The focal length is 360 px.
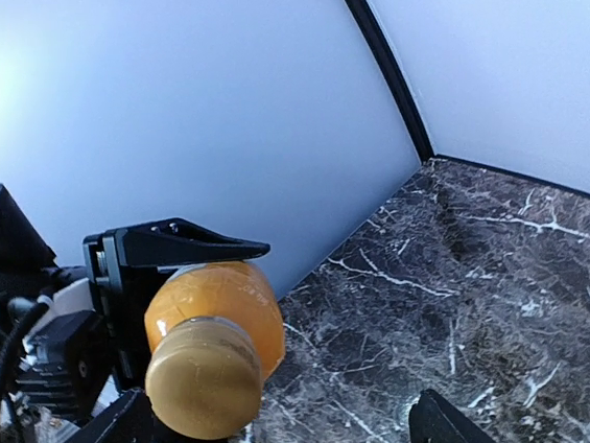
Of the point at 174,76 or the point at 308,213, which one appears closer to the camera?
the point at 174,76

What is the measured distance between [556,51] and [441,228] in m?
0.37

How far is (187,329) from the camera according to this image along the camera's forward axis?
113mm

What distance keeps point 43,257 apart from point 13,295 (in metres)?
0.04

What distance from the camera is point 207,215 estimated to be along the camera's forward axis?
63.4 cm

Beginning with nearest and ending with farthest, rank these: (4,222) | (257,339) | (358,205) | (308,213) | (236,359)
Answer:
(236,359) < (257,339) < (4,222) < (308,213) < (358,205)

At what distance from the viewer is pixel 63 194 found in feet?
1.64

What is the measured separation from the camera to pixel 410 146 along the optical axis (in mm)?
827

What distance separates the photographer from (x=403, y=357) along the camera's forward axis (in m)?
0.47

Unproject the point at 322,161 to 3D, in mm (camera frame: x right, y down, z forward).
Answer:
(55, -122, 718)

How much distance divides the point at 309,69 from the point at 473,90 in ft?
1.04

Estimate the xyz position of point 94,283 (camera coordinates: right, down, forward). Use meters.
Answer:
(-0.113, 0.035, 0.178)

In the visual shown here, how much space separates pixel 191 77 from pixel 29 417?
3.774ft

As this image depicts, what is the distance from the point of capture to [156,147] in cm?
55.7

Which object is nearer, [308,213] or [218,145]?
[218,145]

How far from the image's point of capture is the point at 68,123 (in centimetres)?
47.5

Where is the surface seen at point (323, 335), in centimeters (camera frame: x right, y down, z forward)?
(4.8, 19.1, 57.8)

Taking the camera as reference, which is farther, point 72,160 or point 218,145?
point 218,145

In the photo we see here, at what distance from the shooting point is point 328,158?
28.47 inches

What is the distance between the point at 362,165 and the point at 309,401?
49.7 centimetres

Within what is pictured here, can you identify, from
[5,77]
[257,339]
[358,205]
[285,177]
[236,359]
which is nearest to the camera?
[236,359]

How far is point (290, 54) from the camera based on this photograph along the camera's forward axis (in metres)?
0.62

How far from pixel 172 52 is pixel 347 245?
0.49 meters
